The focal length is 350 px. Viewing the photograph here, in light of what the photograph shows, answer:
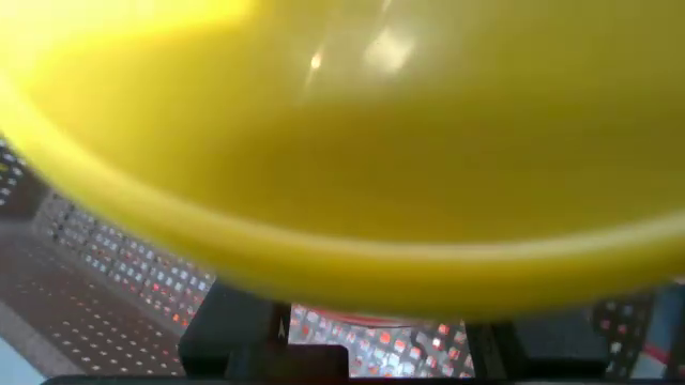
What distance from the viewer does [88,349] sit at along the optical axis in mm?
236

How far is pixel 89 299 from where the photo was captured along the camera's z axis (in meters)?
0.28

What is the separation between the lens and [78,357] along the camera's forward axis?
0.23m

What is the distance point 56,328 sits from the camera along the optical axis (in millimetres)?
246

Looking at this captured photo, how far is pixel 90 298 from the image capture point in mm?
281

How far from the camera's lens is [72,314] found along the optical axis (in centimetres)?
26.1

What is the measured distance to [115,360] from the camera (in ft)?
0.77

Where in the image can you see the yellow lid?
(353,160)
